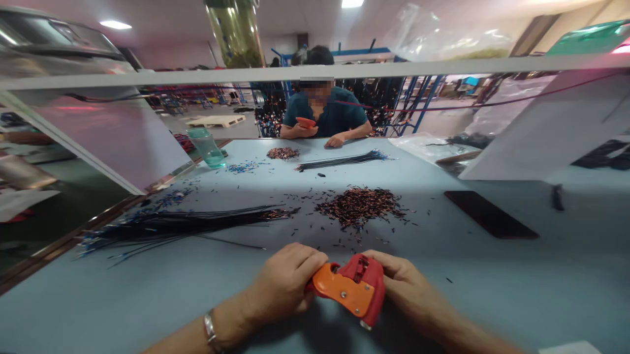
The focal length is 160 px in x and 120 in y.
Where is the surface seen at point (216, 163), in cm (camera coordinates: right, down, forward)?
(-37.0, -8.2, 63.2)

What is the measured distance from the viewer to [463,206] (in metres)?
0.39

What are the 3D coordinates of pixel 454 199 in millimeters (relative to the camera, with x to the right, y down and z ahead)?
(388, 72, 411)

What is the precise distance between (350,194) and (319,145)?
0.44 metres

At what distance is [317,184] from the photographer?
1.596ft

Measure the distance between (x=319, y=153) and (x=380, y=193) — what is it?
364 millimetres

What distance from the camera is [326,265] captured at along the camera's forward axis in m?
0.20

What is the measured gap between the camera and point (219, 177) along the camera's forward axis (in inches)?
21.45

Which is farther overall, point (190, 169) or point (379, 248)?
point (190, 169)

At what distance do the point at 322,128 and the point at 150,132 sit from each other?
0.73 metres

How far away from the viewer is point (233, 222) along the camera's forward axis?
1.189 ft

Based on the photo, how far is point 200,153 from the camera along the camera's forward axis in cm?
56.1

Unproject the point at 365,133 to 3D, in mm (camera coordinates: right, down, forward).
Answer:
(320, -330, 853)

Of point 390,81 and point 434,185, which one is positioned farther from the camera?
point 390,81

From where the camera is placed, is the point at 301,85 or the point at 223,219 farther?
the point at 301,85

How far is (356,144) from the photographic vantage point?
783 millimetres

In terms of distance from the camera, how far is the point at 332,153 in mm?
690

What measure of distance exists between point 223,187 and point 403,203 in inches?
20.65

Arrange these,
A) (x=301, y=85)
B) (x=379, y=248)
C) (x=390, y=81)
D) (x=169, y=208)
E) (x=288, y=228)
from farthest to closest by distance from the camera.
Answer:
(x=390, y=81), (x=301, y=85), (x=169, y=208), (x=288, y=228), (x=379, y=248)

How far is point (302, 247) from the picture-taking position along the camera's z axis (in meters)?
0.24

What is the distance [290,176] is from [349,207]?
243 millimetres

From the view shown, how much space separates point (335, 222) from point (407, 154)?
1.776ft

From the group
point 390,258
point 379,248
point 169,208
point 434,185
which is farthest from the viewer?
point 434,185
